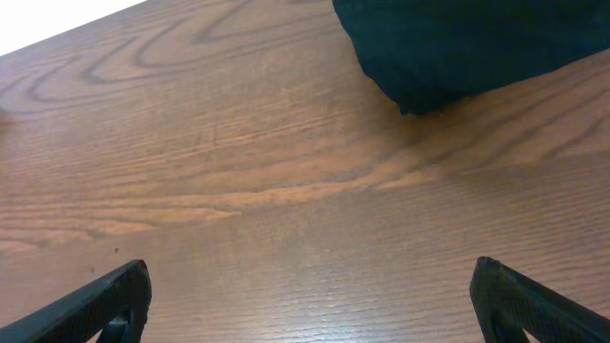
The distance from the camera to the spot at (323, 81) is 36 cm.
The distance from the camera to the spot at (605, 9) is 26 cm.
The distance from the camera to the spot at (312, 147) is 34 cm.
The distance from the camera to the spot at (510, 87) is 29 cm.
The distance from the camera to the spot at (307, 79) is 36 cm.
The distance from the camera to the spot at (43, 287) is 40 cm.
